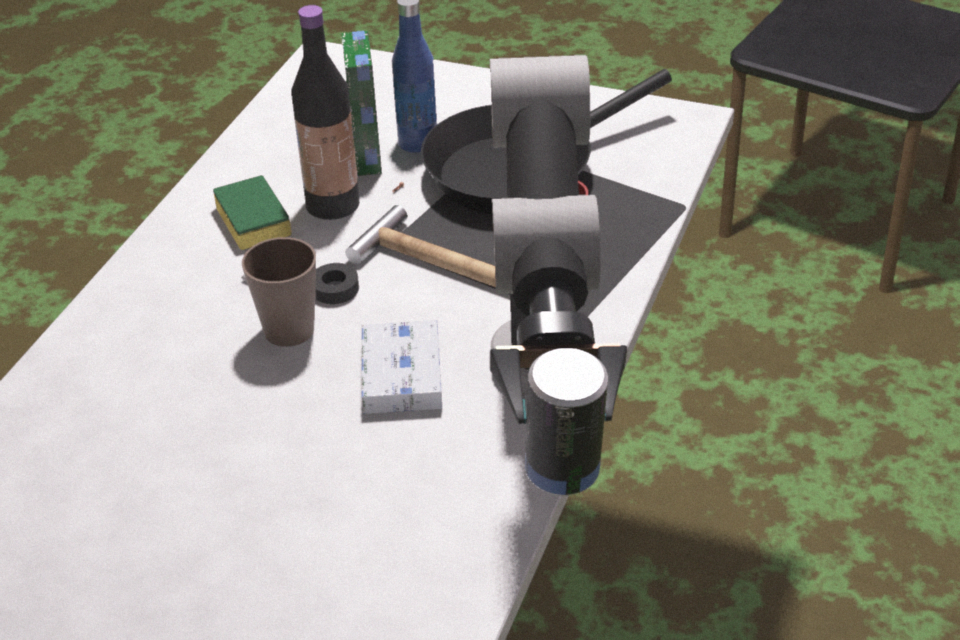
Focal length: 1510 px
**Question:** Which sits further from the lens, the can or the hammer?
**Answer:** hammer

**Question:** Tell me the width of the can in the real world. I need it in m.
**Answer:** 0.06

